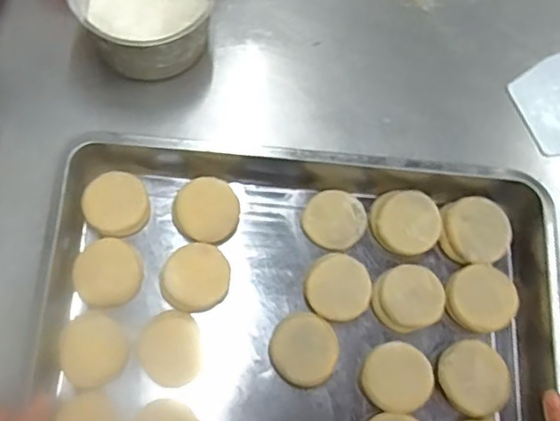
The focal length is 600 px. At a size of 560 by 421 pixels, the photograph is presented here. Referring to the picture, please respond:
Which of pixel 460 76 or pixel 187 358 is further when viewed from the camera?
pixel 460 76

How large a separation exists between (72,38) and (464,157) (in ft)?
1.51

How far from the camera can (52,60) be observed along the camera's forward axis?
0.66m

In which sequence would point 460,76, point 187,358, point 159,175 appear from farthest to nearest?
point 460,76 → point 159,175 → point 187,358

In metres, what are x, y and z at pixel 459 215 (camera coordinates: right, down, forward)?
(0.179, 0.006, 0.623)

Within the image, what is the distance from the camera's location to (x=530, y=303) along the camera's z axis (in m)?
0.60

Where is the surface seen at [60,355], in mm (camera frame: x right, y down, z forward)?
(-204, 135, 535)

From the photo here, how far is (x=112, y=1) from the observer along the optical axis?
2.148 feet

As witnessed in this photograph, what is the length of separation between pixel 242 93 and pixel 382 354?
314 millimetres

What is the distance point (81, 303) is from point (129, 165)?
0.15m

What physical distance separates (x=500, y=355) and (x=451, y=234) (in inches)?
5.14

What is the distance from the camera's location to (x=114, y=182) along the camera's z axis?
590mm

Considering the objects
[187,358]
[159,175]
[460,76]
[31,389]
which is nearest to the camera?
[31,389]

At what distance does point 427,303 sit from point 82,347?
0.33 m

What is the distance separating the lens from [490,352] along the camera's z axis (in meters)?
0.59

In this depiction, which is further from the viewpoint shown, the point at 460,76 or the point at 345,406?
the point at 460,76

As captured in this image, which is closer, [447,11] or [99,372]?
[99,372]

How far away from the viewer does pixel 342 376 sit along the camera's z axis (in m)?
0.58

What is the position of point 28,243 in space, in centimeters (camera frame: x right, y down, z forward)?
(-25.3, 3.3, 58.0)

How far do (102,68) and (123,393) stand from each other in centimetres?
35.6

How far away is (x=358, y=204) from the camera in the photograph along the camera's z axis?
62.4cm

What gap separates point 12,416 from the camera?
0.49m

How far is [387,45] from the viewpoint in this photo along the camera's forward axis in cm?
70.5
